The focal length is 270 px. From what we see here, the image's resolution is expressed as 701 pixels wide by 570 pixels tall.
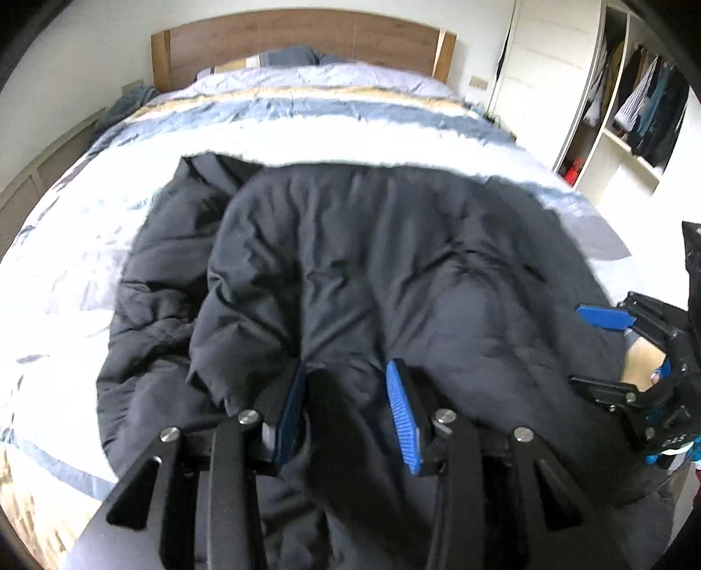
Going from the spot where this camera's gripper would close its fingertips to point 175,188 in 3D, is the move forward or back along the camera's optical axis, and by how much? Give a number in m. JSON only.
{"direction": "forward", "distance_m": 0.047}

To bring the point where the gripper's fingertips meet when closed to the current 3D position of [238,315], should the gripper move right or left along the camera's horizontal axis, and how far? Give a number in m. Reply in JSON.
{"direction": "left", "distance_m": 0.051}

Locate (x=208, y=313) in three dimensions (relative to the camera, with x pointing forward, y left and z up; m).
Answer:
(0.118, 0.067, -0.009)

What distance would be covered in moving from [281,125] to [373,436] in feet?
2.149

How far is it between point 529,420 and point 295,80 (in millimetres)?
1378

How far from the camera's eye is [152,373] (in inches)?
4.29

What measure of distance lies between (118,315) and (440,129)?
2.842 feet

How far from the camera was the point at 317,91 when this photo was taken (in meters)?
0.871

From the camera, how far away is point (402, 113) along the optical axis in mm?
729

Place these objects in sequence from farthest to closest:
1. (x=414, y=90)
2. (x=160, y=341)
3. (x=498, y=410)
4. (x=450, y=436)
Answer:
(x=414, y=90) → (x=160, y=341) → (x=498, y=410) → (x=450, y=436)

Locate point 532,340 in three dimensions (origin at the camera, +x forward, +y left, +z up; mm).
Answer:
(116, -97, -24)

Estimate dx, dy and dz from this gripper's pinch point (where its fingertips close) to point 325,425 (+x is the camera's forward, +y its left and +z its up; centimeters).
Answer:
(-2.6, 0.9, -2.0)

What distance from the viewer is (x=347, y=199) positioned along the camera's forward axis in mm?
146

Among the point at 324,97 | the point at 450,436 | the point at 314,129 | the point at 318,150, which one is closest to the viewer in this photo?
the point at 450,436

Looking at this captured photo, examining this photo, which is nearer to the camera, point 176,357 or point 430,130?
point 176,357

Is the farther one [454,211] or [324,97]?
[324,97]

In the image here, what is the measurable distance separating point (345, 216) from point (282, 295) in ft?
0.179

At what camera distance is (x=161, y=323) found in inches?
5.10

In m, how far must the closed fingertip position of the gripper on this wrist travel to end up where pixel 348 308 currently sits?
0.028

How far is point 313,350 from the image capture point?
0.411 feet

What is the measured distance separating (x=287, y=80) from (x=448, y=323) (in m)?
1.320

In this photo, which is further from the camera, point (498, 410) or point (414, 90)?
point (414, 90)

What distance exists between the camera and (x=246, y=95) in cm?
78.1

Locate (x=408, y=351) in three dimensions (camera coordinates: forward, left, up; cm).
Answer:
(13.0, -3.0, -2.8)

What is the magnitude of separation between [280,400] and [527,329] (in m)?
0.124

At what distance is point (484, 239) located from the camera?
15.0 centimetres

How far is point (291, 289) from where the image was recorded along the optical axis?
0.440 ft
